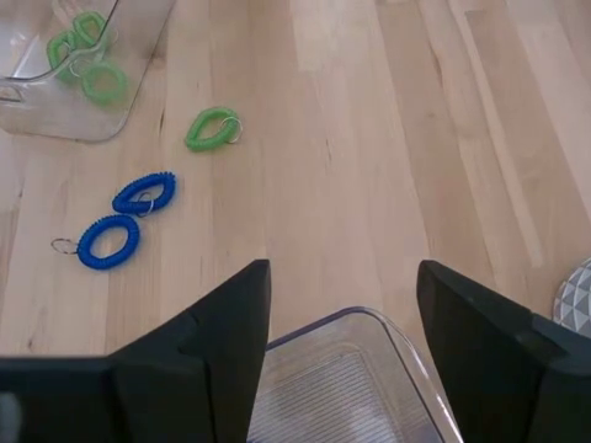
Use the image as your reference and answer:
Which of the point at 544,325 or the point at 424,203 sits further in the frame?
the point at 424,203

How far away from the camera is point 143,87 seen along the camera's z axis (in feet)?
1.411

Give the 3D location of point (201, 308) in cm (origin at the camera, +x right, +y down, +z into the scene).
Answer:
(-1.8, 1.7, 7.7)

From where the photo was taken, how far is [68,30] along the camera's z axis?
47.0 cm

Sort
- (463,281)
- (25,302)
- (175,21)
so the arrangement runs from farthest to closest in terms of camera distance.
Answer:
(175,21)
(25,302)
(463,281)

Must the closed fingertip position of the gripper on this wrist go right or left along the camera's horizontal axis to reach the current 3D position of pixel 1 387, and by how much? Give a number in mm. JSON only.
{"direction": "left", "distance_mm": 39}

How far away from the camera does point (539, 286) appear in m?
0.320

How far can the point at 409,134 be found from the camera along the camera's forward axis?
382 millimetres

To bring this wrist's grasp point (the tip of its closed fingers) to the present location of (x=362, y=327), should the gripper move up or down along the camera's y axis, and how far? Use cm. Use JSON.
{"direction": "down", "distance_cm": 6.7}

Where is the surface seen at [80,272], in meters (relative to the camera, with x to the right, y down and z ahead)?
(-0.191, 0.045, 0.358)

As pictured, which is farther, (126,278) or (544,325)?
(126,278)

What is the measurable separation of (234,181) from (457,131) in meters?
0.218

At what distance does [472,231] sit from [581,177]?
0.116 meters

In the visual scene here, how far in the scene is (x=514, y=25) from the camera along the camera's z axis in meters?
0.421

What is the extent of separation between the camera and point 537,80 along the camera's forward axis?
393 mm

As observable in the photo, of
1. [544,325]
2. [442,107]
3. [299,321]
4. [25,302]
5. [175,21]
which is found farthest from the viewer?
[175,21]

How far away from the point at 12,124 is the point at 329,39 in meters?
0.336

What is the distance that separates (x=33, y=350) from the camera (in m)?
0.336

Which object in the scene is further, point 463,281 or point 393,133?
point 393,133

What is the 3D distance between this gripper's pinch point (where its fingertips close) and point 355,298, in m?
0.227

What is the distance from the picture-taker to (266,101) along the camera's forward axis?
0.409 metres

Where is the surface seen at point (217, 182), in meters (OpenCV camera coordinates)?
(-0.073, -0.036, 0.379)

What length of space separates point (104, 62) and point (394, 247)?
0.320 meters

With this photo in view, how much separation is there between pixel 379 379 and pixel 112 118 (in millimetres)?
353

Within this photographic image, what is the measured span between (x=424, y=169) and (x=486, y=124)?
0.080 meters

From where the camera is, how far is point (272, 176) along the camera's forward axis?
377mm

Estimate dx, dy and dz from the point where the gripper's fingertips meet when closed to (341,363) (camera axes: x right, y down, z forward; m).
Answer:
(0.023, 0.092, 0.202)
